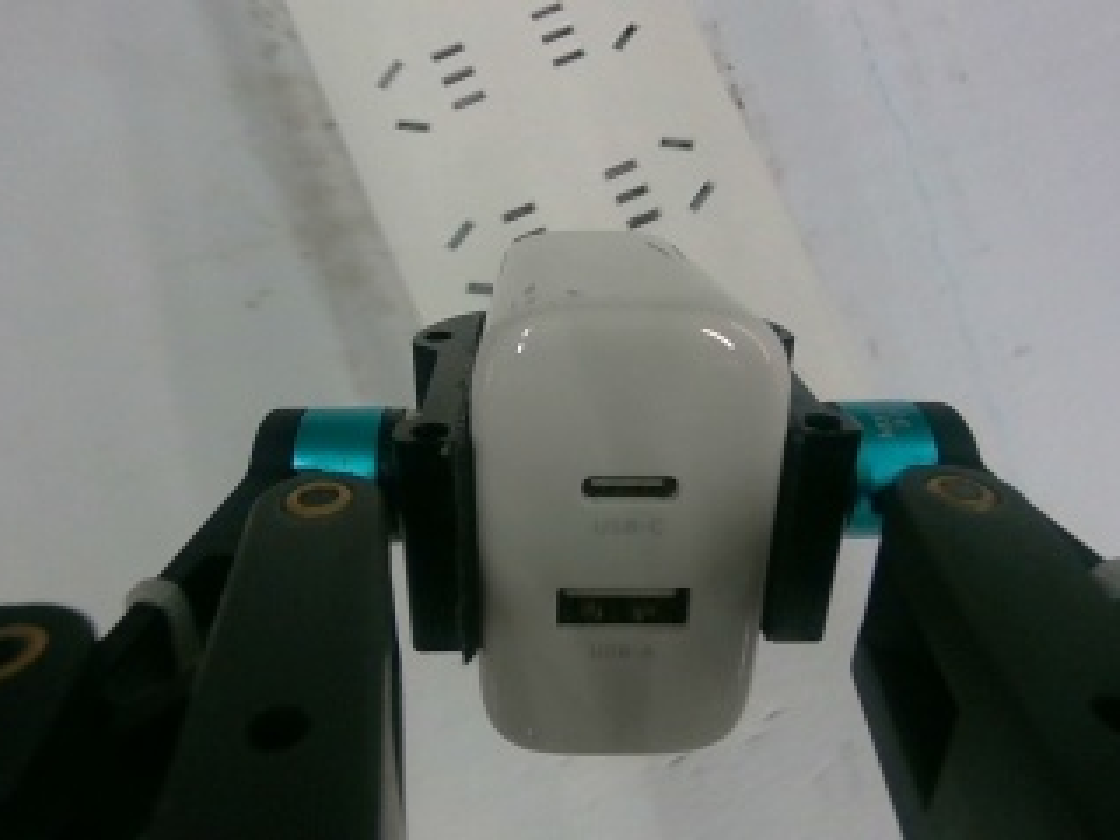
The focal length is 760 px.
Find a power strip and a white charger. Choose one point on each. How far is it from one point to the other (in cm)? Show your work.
Power strip: pixel (537, 113), depth ≈ 17.5 cm
White charger: pixel (631, 369), depth ≈ 7.8 cm
Offset across the image ≈ 6.6 cm
Depth offset = 17.5 − 7.8 = 9.7 cm
Total distance = √(offset across the image² + depth offset²) = √(6.6² + 9.7²) = 11.7 cm
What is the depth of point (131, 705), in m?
0.061
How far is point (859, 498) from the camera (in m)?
0.089
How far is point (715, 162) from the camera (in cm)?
17.4
